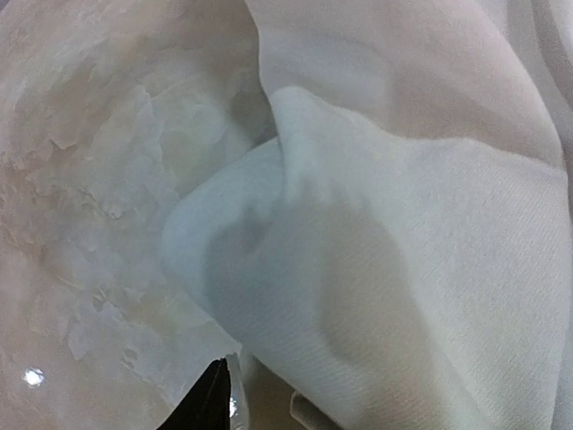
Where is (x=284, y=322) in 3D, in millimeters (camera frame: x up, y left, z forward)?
(-33, 1, 95)

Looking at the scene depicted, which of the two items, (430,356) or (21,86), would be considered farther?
(21,86)

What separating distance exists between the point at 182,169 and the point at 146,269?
0.043 m

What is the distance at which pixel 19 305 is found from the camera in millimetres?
125

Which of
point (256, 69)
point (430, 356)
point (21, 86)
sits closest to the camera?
point (430, 356)

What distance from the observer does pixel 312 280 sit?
0.095 meters

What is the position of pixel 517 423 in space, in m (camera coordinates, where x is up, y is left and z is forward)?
(-0.073, -0.081, 0.073)

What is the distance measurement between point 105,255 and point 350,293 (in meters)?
0.102

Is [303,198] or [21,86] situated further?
[21,86]

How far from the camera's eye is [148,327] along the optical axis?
0.369 feet

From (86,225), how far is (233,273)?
7.9cm

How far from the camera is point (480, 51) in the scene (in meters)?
0.109

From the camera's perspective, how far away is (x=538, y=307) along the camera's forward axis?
0.083 m

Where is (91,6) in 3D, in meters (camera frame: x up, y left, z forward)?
(0.152, 0.143, 0.167)

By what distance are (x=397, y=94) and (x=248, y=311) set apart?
97mm

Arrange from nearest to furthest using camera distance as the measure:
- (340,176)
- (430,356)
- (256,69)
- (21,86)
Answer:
(430,356), (340,176), (256,69), (21,86)

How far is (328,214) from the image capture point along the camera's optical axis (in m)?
0.101

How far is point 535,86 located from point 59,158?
238 mm

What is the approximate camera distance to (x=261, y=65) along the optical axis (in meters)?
0.127

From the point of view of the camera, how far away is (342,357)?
86mm

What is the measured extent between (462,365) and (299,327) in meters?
0.056

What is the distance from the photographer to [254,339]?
9.8 centimetres

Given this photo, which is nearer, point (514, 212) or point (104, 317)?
point (514, 212)
